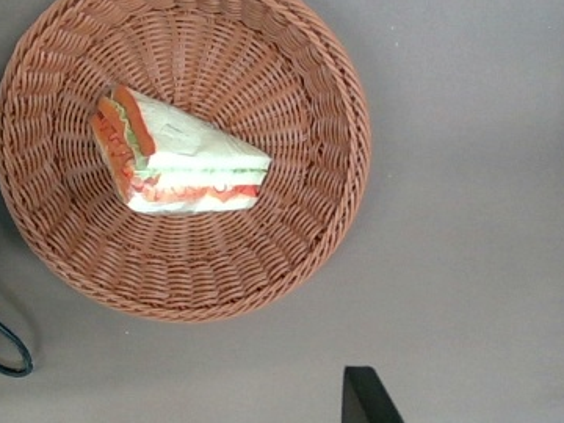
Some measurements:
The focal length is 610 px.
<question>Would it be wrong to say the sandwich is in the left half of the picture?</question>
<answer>No.</answer>
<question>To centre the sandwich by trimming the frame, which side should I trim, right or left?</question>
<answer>Right.</answer>
